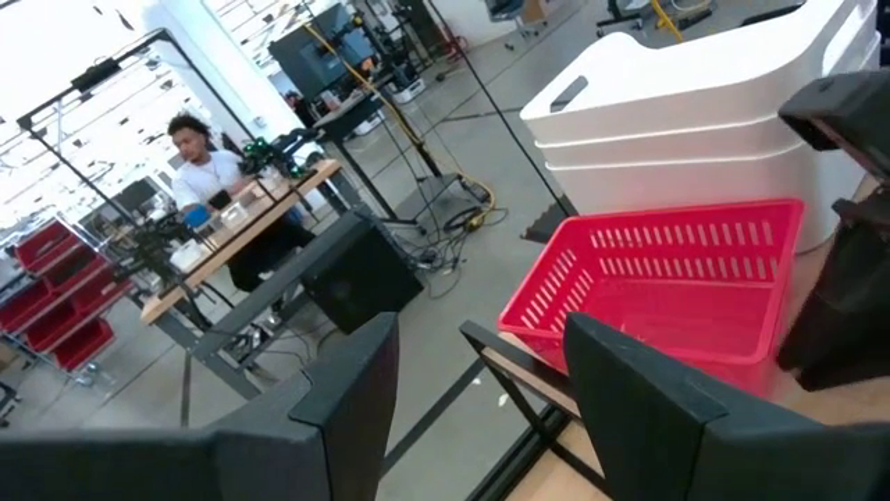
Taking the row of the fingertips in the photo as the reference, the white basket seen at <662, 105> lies above it.
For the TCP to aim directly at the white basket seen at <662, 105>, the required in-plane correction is 11.8 cm to the right and 4.8 cm up.
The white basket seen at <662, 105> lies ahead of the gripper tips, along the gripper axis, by 18.8 cm.
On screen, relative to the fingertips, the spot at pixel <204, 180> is higher.
